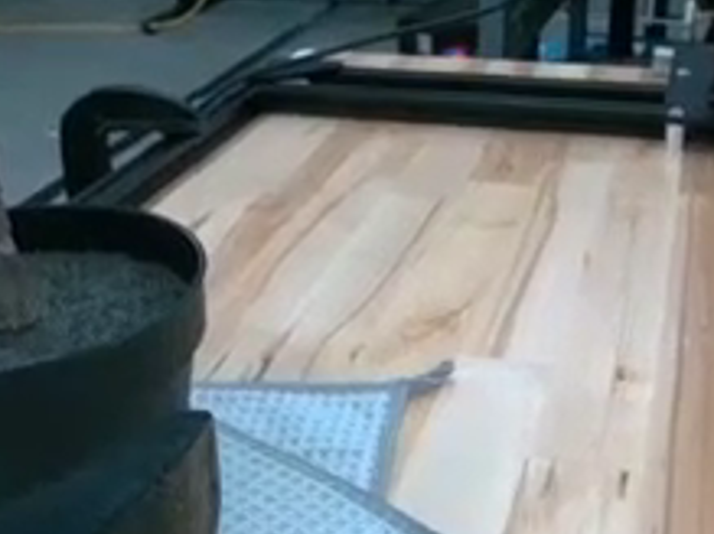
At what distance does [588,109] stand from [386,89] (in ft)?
0.530

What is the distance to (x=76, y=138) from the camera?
2.431ft

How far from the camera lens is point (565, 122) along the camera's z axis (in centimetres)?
77.7

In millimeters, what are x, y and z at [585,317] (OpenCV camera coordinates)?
(113, 25, 518)

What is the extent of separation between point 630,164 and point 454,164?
0.395ft

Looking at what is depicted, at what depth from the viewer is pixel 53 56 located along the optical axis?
3976 mm

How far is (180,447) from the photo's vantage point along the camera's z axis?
0.096 meters

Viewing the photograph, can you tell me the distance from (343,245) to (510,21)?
1767 millimetres

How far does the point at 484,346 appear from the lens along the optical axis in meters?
0.498

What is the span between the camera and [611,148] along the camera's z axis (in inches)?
29.25

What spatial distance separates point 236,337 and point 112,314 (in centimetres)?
16.7

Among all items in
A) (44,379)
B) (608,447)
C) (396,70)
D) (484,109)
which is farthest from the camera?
(396,70)

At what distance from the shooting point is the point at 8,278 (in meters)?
0.337

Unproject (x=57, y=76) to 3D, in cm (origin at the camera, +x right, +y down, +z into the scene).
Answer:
(-103.9, -66.6, 373.9)

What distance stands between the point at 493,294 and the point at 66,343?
266 millimetres

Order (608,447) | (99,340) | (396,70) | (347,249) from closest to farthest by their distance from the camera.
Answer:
1. (99,340)
2. (608,447)
3. (347,249)
4. (396,70)

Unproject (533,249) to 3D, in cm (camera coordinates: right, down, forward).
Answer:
(10.0, -1.0, 59.2)

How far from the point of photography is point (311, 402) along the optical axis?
451mm

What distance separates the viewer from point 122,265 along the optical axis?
37.8cm

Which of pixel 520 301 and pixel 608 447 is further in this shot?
pixel 520 301

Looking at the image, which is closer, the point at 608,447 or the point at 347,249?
the point at 608,447

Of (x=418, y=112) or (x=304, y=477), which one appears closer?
(x=304, y=477)

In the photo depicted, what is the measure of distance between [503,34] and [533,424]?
1.832 metres
